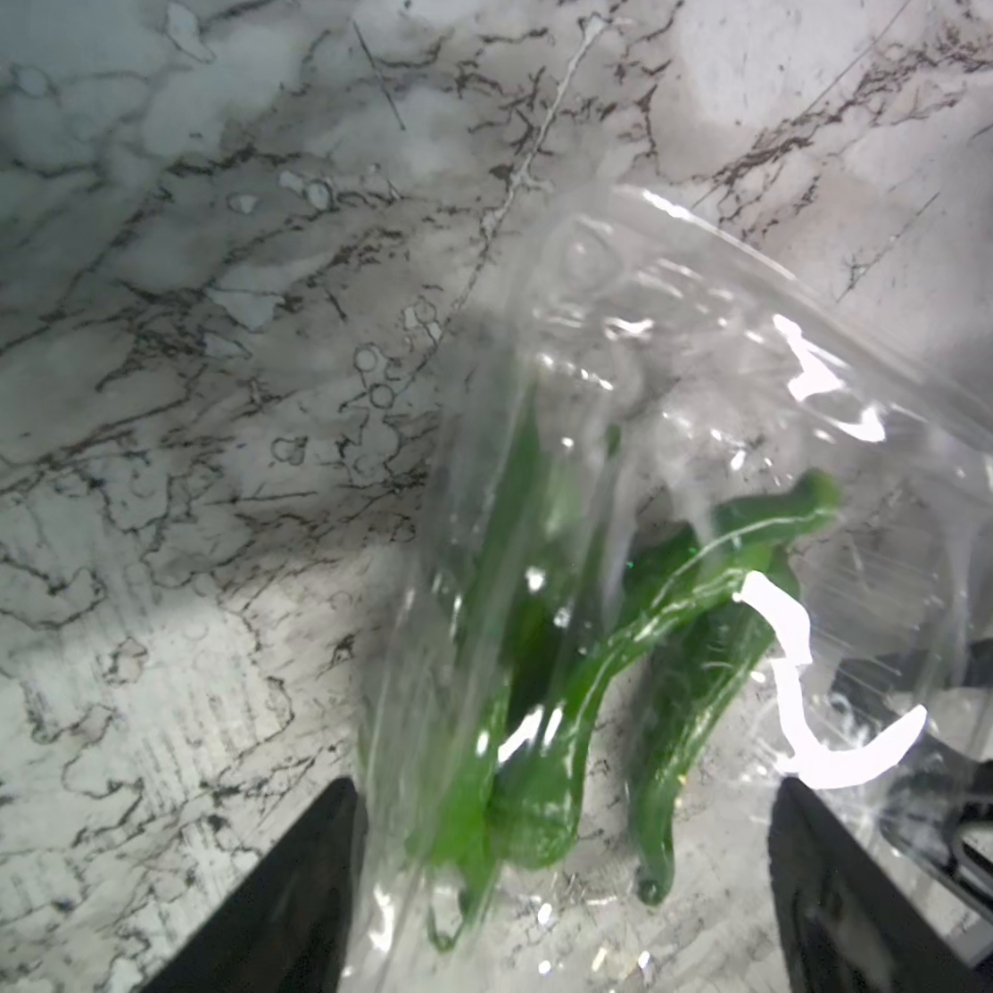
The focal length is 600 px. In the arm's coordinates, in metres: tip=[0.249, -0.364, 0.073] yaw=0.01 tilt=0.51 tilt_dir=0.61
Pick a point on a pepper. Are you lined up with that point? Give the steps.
Pepper: pixel (701, 667)
Going straight down, the gripper lands at: (455, 643)
Error right in the picture ≈ 0.063 m
Error up in the picture ≈ -0.012 m
Picture right, in the arm's axes = (cos(yaw), sin(yaw)) = (cos(0.01), sin(0.01)) = (1.000, 0.010)
Picture up, in the arm's axes = (-sin(yaw), cos(yaw)) = (-0.010, 1.000)
Move = error right × picture right + error up × picture up = 0.063 × (1.000, 0.010) + (-0.012) × (-0.010, 1.000) = (0.063, -0.011) m
Goal = tip + move = (0.249, -0.364) + (0.063, -0.011) = (0.312, -0.375) m
Distance to move = √(0.063² + (-0.011)²) = 0.064 m
Lined up (within 0.02 m)? 0.064 ≥ 0.02, so no
